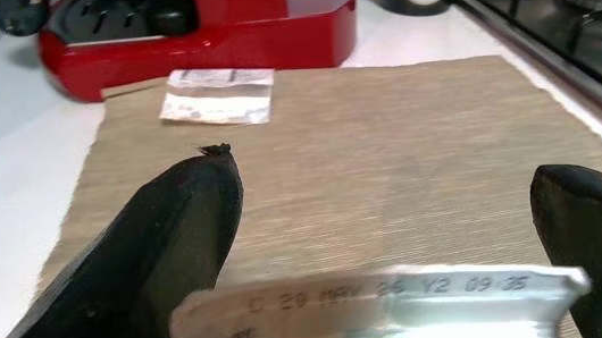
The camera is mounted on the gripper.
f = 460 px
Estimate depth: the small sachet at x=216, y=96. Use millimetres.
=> That's 325 mm.
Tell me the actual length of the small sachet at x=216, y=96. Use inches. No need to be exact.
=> 3 in or so.
